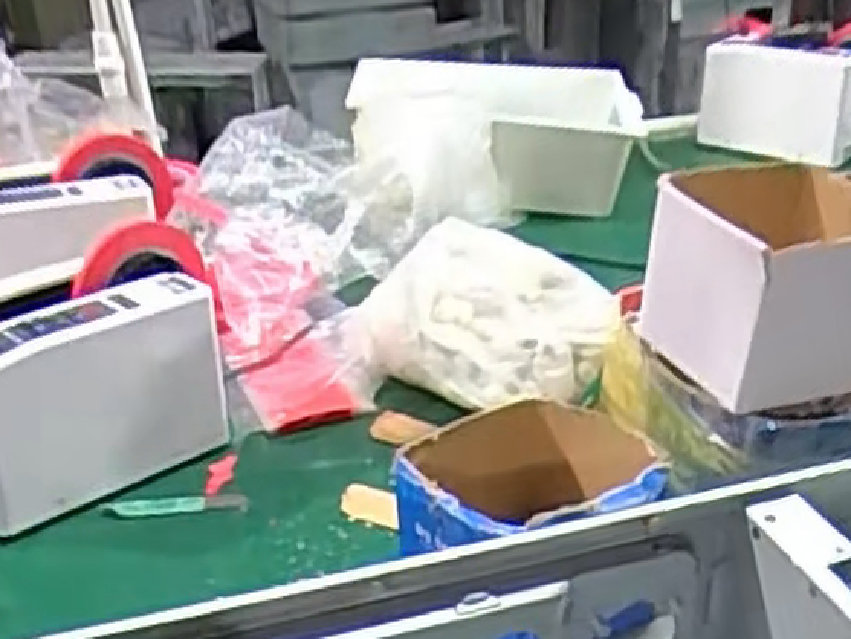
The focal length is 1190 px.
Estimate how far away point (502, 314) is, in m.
0.96
